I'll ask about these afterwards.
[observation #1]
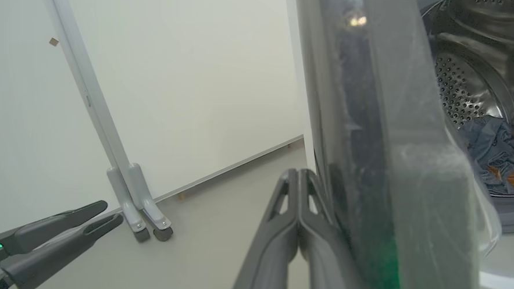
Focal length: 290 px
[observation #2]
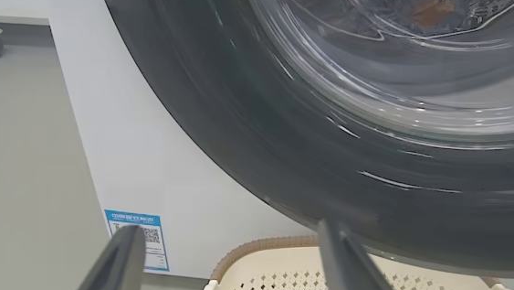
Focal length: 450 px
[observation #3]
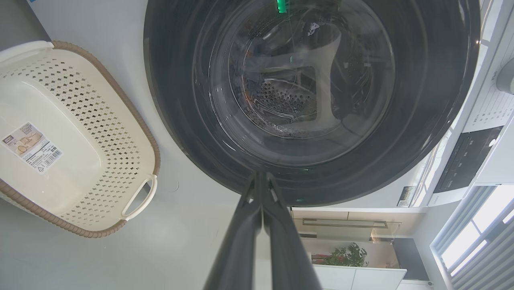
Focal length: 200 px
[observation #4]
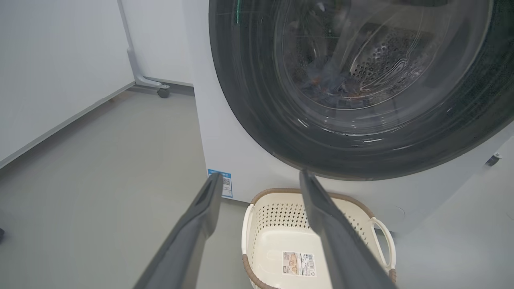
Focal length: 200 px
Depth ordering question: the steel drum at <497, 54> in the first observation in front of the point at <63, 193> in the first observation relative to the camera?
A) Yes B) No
A)
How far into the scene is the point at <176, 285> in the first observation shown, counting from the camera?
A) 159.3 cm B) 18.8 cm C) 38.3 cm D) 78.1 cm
D)
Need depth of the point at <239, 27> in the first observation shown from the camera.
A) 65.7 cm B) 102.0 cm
B)
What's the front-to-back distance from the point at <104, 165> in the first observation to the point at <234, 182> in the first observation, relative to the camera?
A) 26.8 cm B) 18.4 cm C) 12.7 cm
A)
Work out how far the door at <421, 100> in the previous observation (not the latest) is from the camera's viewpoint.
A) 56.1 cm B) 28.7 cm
B)
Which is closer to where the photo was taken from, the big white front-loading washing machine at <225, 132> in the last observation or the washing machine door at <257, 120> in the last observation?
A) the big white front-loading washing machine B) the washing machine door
B)
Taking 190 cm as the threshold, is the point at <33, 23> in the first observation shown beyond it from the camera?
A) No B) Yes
A)
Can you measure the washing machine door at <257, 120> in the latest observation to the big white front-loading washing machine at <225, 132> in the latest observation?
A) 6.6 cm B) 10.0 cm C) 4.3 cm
B)
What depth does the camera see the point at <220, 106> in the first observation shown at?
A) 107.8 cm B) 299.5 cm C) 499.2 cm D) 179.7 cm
A)
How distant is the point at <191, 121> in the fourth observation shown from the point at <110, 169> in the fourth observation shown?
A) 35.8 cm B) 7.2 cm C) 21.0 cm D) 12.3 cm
A)
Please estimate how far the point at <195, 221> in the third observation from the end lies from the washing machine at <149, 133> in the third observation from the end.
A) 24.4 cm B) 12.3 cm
B)
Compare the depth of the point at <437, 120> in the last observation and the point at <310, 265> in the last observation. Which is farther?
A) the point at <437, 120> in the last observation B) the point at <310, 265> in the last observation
B)
